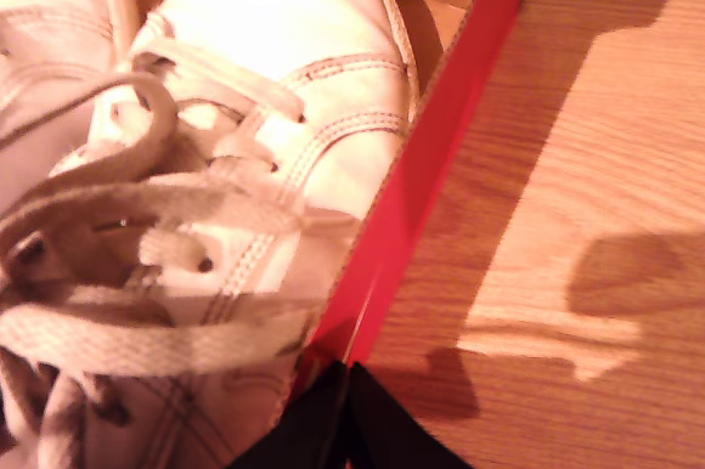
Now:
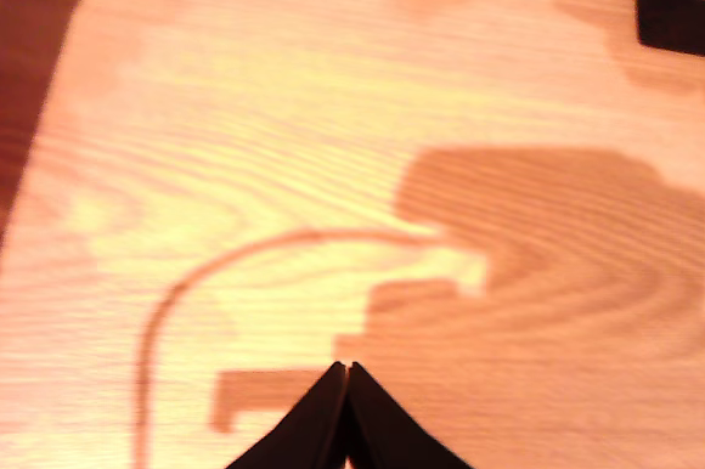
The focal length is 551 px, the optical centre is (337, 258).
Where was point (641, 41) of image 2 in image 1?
out of view
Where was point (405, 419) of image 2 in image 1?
on the gripper
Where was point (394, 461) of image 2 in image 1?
on the gripper
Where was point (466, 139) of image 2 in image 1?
out of view
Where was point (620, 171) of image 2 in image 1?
out of view
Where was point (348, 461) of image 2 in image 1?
on the gripper
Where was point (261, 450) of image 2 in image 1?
on the gripper
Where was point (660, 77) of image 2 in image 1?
out of view
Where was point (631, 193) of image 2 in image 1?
out of view
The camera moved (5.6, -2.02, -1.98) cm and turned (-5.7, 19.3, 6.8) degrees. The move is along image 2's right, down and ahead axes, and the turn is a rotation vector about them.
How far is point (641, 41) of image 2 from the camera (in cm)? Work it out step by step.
Same point in image 1: out of view, so can't triangulate
Depth by eye ≈ 23.3 cm
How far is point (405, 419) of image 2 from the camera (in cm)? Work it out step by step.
Same point in image 1: it moves with the camera, so can't triangulate
Depth by eye ≈ 10.0 cm
